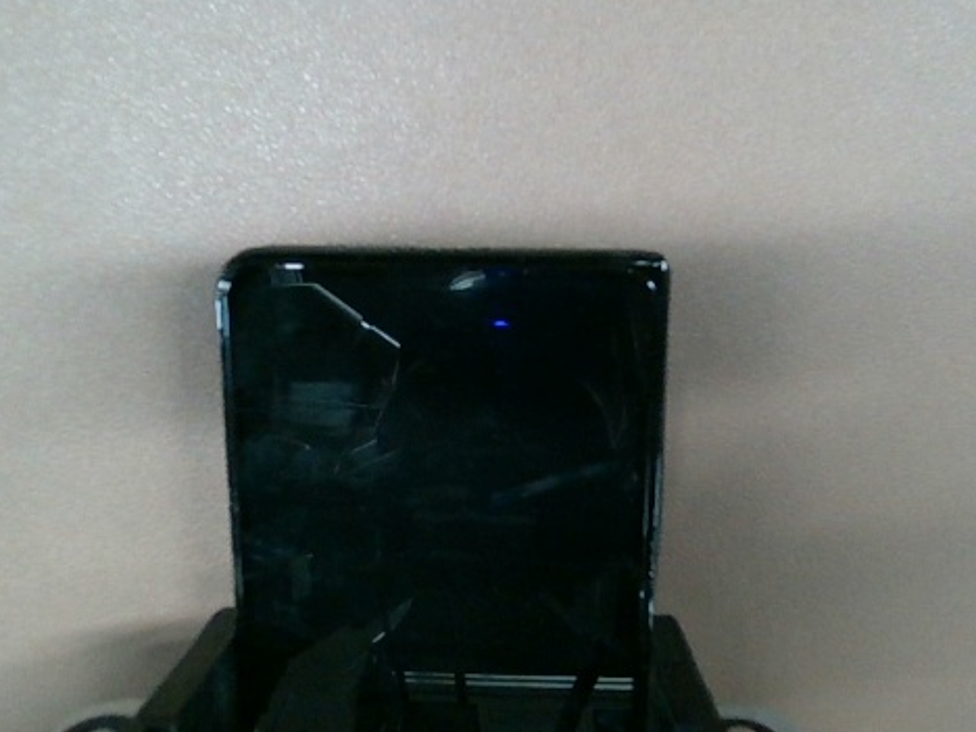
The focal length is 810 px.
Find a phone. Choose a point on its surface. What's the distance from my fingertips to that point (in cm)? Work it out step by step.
Where the fingertips would meet: at (443, 646), depth ≈ 16.4 cm
Phone: at (443, 416), depth ≈ 12.6 cm
Forward = object depth − fingertip depth = 12.6 − 16.4 = -3.8 cm
Right of the fingertips ≈ 0.2 cm
Down from the fingertips ≈ -5.1 cm
Distance = √(forward² + right² + down²) = √((-3.8)² + 0.2² + (-5.1)²) = 6.4 cm
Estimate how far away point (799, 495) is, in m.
0.153
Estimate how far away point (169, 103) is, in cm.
13.0
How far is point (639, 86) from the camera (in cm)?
13.8
